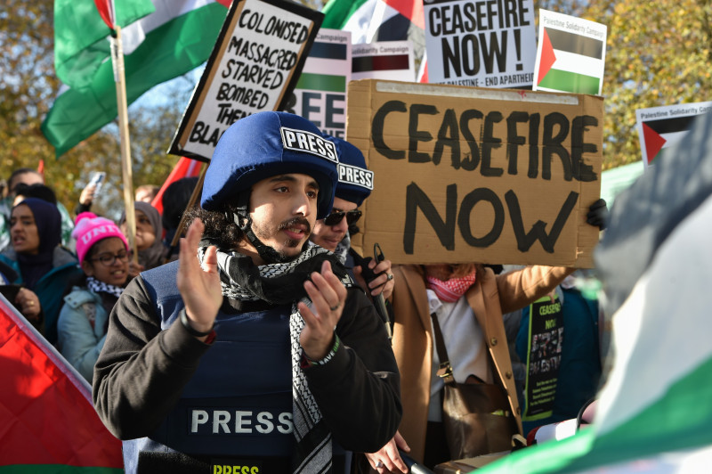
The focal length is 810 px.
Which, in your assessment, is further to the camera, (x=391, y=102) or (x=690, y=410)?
(x=391, y=102)

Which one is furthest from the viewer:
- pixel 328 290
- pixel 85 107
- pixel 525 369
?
pixel 85 107

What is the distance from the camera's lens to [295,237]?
2.29 m

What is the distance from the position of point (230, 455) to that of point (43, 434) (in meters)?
1.20

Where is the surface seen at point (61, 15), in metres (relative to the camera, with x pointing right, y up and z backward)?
(-2.21, 1.66, -6.06)

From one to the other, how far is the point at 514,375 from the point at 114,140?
20789mm

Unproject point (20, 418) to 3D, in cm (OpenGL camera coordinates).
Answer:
(-122, -66, -294)

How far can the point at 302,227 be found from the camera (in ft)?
7.54

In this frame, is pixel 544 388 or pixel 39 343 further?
pixel 544 388

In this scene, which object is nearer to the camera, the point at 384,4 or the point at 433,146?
the point at 433,146

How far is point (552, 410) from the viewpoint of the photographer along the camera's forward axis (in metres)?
4.80

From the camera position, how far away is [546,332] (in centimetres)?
471

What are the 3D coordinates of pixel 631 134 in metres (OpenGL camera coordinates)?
(4.89, 1.82, -14.34)

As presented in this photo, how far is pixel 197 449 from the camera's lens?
2.09m

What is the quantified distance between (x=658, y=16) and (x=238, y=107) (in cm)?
1124

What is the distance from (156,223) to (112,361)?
12.8 ft

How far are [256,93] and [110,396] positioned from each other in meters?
2.74

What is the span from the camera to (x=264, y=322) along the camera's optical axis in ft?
7.07

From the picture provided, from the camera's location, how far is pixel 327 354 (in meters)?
1.90

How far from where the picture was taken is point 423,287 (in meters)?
3.72

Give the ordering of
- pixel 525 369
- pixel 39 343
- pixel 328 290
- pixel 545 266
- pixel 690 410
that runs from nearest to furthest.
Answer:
pixel 690 410 < pixel 328 290 < pixel 39 343 < pixel 545 266 < pixel 525 369

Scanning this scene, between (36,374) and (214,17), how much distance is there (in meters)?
4.19

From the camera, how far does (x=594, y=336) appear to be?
491 cm
